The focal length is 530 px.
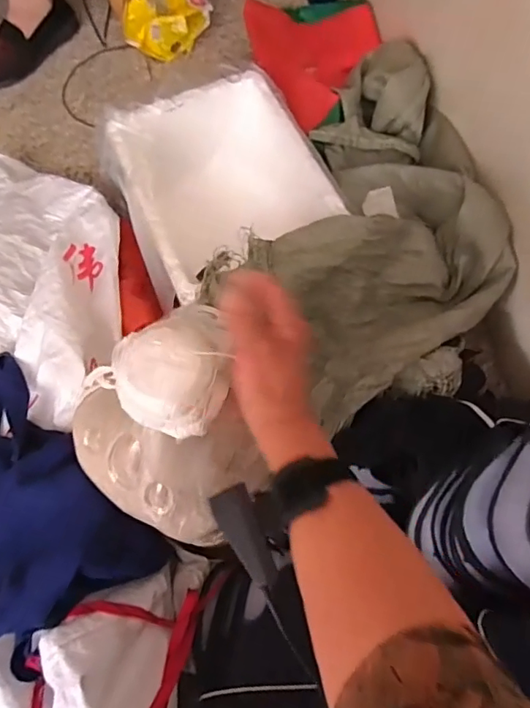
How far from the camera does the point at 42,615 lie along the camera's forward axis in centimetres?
46.6

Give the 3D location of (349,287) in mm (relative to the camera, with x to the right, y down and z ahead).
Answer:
(111, -88, 709)

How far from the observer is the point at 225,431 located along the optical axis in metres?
0.42

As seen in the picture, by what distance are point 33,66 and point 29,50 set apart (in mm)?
28

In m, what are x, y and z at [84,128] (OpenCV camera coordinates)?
(-0.329, -0.408, 0.973)

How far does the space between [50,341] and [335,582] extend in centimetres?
50.9

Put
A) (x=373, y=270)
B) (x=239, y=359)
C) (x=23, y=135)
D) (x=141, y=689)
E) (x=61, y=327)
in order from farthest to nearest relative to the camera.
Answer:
(x=23, y=135)
(x=373, y=270)
(x=61, y=327)
(x=141, y=689)
(x=239, y=359)

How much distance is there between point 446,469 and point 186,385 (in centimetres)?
32.5

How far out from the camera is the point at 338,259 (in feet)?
2.21

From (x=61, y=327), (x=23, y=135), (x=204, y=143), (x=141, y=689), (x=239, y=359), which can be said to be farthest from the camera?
(x=23, y=135)

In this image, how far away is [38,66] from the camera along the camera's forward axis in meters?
1.08

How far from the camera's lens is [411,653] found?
9.73 inches

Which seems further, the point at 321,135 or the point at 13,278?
the point at 321,135

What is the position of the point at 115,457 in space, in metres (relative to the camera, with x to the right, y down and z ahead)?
(-0.122, 0.085, 0.423)

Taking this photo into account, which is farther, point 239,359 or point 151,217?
point 151,217

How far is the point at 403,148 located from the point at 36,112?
2.285 feet

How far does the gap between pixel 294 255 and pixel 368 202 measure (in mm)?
204

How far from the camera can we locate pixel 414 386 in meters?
0.65

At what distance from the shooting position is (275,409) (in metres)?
0.37

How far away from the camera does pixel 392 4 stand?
1028mm

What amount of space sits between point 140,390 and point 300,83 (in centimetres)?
77.9

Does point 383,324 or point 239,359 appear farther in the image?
point 383,324

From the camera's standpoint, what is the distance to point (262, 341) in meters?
0.37
